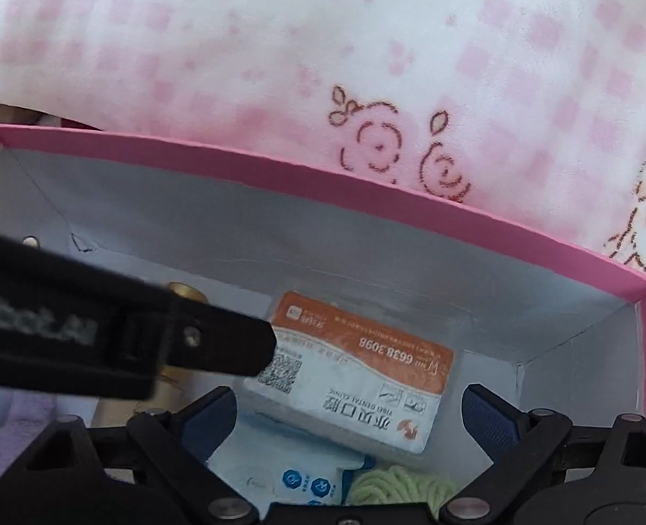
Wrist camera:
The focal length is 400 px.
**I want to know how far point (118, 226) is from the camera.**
0.190 m

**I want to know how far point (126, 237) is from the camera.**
0.200 m

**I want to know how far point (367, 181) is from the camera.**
0.110 m

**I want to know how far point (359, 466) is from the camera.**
0.153 m

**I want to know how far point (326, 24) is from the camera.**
0.167 m

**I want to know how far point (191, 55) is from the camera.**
0.182 m

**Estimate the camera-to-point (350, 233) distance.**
0.135 m

